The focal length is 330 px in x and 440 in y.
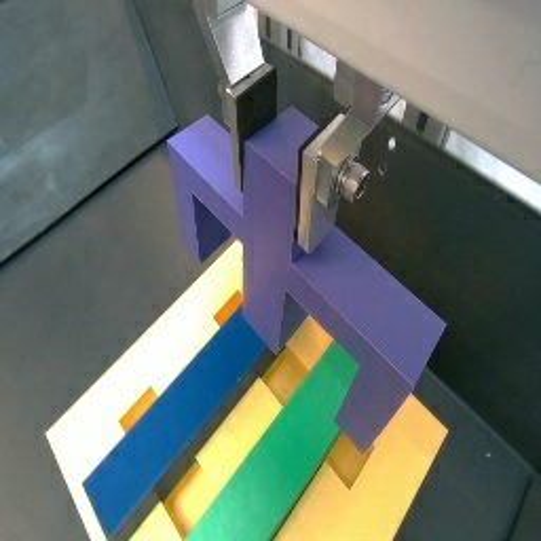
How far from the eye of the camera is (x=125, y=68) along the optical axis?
1.576 ft

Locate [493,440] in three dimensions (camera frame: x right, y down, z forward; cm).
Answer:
(21.2, 11.9, 30.3)

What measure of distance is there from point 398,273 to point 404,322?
0.200 metres

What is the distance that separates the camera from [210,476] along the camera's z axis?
25.0cm

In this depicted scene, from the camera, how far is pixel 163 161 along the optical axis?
49.0 centimetres

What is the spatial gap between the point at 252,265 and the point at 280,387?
0.150 metres

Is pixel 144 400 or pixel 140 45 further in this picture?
pixel 140 45

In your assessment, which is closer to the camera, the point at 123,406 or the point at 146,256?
the point at 123,406

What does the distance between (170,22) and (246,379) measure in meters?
0.367

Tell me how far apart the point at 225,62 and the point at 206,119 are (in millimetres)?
82

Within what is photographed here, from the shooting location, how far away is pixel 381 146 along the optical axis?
0.966 feet

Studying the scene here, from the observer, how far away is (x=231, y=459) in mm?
254

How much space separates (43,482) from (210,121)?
29.3 centimetres

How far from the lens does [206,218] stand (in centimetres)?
21.9

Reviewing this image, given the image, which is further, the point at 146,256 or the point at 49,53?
the point at 49,53

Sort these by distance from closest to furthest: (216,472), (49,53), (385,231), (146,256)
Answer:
(216,472)
(385,231)
(146,256)
(49,53)

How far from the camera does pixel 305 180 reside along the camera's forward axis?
0.119m

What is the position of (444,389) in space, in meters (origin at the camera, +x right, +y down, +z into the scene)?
(0.179, 0.089, 0.325)

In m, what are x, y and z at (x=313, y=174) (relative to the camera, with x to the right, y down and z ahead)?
(0.017, -0.025, 0.114)

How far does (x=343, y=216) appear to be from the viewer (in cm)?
35.4

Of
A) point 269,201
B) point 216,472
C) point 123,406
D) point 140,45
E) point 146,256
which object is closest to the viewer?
point 269,201

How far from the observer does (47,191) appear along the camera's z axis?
43.4 centimetres

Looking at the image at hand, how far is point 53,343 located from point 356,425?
13.46 inches
